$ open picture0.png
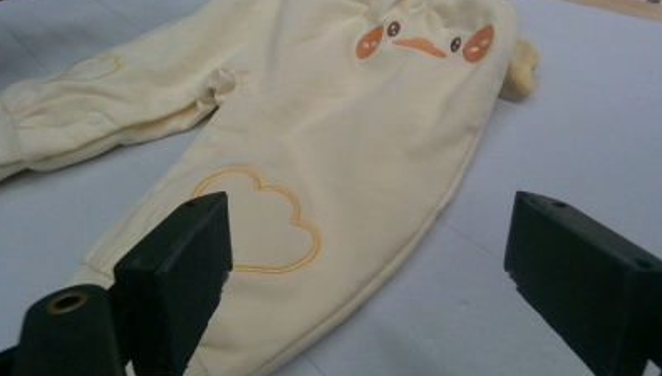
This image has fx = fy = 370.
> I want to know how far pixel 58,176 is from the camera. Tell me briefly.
Maybe 22.9 cm.
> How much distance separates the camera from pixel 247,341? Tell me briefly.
The camera is 14.4 cm from pixel 247,341.
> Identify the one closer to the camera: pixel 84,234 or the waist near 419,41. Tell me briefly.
That's pixel 84,234.
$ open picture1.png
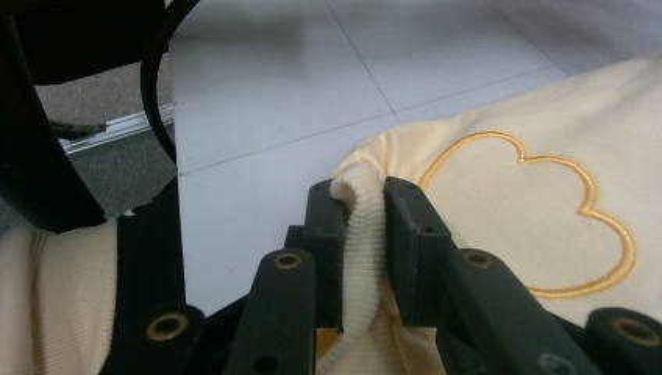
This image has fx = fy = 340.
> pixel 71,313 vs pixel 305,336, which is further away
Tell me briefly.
Pixel 71,313 is the farther one.
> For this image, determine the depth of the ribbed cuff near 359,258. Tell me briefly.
Close to 9.1 cm.
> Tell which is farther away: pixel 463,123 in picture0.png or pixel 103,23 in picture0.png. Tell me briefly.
Pixel 103,23 in picture0.png is deeper.
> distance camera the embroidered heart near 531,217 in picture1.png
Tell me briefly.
Looks like 13.1 cm.
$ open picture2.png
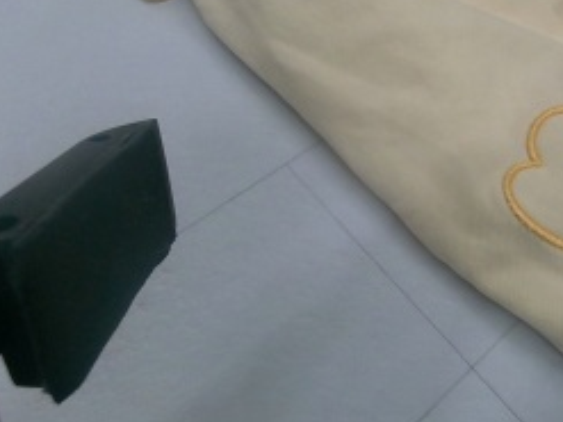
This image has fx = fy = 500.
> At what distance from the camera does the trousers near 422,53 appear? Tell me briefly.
About 16.5 cm from the camera.
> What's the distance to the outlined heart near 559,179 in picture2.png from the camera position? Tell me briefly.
It's roughly 14.3 cm from the lens.
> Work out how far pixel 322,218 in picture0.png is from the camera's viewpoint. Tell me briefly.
Looks like 18.7 cm.
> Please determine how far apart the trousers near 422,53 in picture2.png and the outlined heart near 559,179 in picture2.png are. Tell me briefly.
Around 6.3 cm, point to point.
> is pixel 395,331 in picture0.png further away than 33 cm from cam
no
